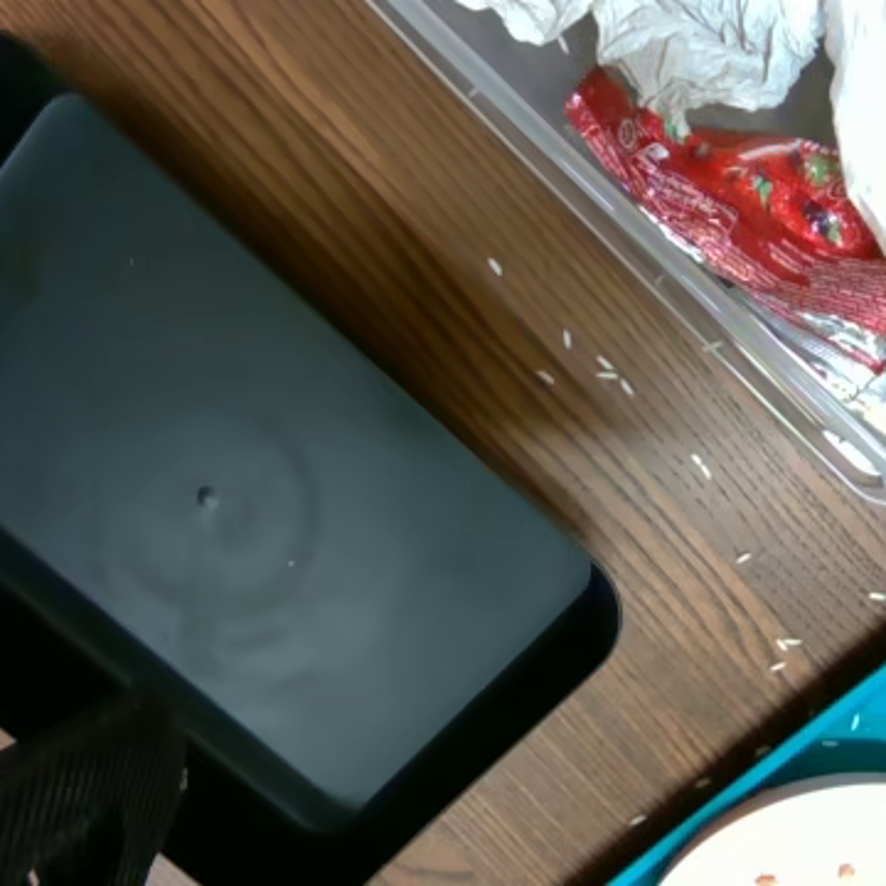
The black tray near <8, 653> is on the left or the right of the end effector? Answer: Left, no doubt.
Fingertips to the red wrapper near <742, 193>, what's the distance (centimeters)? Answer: The gap is 18.5 cm.
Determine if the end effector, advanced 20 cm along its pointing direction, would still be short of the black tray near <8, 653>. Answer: No.
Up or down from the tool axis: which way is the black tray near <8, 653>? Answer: For pointing at the black tray near <8, 653>, the required vertical shift in the gripper frame is down.
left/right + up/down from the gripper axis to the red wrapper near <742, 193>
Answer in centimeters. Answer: Move the gripper 5.3 cm right and 3.5 cm up.
